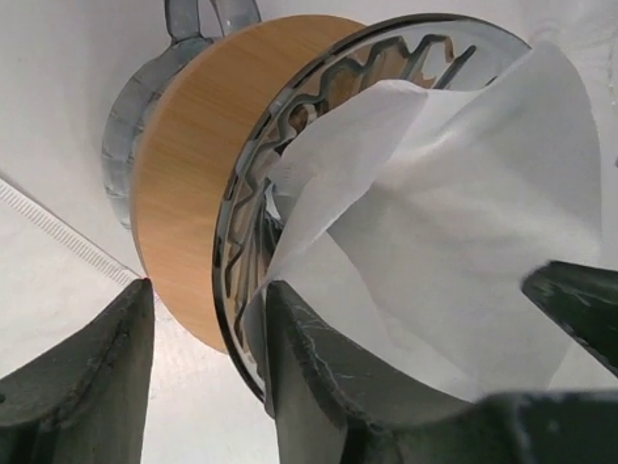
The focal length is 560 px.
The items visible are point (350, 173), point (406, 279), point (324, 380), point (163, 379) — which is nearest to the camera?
point (324, 380)

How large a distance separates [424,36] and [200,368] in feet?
0.769

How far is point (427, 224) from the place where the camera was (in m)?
0.147

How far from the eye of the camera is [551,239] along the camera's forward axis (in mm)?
146

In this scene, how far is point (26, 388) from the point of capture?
0.073 m

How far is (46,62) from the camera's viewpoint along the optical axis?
0.765 ft

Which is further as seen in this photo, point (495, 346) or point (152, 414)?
point (152, 414)

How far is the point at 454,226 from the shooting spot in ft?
0.479

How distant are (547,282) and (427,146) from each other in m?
0.039

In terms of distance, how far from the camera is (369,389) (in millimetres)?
79

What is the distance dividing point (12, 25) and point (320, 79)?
0.173 m

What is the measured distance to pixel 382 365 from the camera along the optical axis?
0.303 feet

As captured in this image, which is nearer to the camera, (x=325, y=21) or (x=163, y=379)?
(x=325, y=21)

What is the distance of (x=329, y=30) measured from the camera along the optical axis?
0.175 meters

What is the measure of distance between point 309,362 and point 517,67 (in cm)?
8.4

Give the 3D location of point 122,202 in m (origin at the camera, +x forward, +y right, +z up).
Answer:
(0.264, -0.091, 0.014)

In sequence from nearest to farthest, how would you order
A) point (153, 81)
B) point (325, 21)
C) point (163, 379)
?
point (325, 21)
point (153, 81)
point (163, 379)

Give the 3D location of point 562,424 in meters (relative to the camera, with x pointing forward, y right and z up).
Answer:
(0.035, 0.014, -0.011)

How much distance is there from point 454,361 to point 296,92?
0.079 meters

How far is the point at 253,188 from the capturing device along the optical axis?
0.122 m

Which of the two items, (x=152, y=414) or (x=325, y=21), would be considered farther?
(x=152, y=414)

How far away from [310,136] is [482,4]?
0.266 meters

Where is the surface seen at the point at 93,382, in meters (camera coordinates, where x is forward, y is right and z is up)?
(0.077, -0.031, -0.022)
